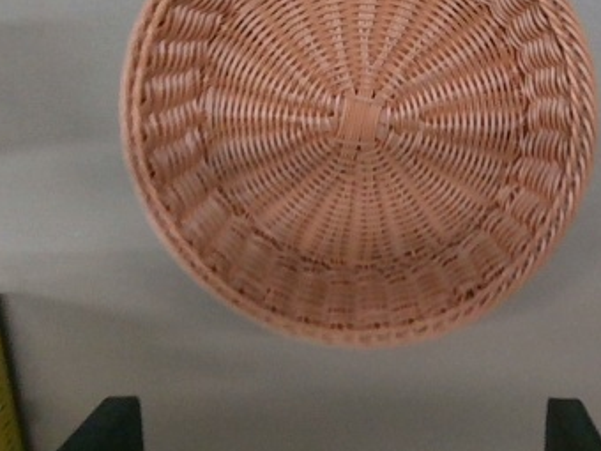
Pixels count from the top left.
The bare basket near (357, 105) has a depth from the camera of 18.0 in.
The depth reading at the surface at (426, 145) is 18.1 in.
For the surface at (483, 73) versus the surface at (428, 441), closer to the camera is the surface at (483, 73).
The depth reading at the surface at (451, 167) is 18.1 in.
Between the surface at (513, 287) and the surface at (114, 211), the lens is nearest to the surface at (513, 287).
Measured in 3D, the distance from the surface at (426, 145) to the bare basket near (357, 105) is 2.1 in.
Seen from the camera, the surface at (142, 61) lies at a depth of 16.9 in.
